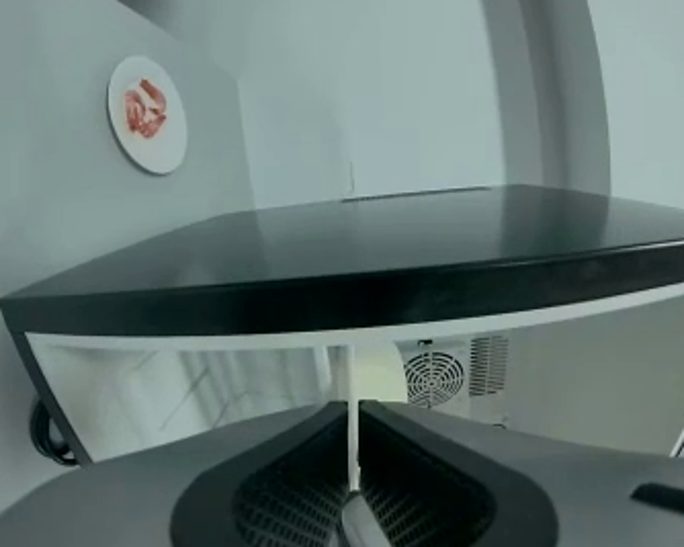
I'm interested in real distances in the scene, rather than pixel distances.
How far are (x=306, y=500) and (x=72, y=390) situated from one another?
18.6cm

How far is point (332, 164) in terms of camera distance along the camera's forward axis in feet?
2.137

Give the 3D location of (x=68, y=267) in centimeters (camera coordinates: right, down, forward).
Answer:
(-24.5, -0.2, 22.8)

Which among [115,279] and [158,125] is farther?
[158,125]

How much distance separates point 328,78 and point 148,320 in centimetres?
64.6

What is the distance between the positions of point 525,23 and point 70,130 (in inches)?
33.49

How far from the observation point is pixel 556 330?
29.2 cm

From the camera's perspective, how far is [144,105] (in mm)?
320

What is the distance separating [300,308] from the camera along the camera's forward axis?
117 millimetres

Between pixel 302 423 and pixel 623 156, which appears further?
pixel 623 156

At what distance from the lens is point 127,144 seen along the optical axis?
0.980 ft

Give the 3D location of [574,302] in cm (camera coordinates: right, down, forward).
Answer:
(9.4, 1.3, 10.8)

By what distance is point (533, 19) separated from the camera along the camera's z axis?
0.505 metres

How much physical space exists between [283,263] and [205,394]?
0.261m

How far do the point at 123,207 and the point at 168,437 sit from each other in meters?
0.243

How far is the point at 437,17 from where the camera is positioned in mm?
534

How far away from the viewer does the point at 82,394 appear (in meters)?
0.171

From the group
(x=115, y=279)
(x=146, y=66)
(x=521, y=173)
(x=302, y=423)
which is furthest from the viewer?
(x=521, y=173)

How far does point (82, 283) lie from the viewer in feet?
0.484

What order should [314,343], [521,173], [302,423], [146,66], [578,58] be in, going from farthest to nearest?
[521,173], [578,58], [146,66], [314,343], [302,423]

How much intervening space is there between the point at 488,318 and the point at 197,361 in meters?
0.299

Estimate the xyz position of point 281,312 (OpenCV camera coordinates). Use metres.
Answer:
(-0.023, 0.015, 0.118)
